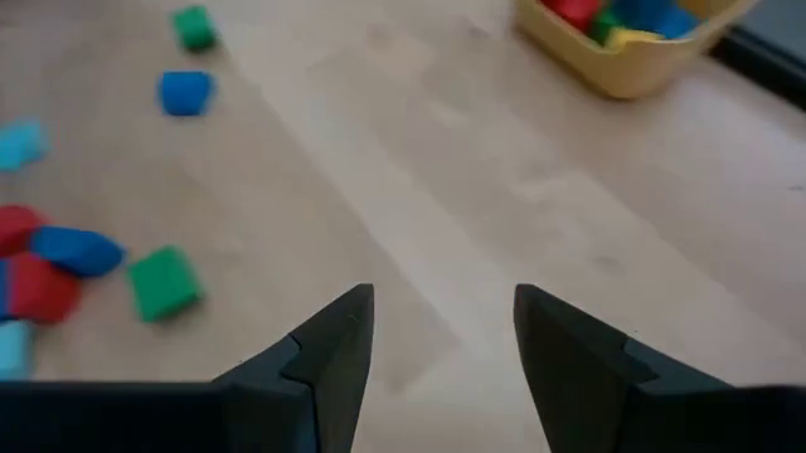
the green block @ column 166, row 287 left/right of gripper:
left
tool tip to the green block @ column 166, row 287 along axis:
11.1 cm
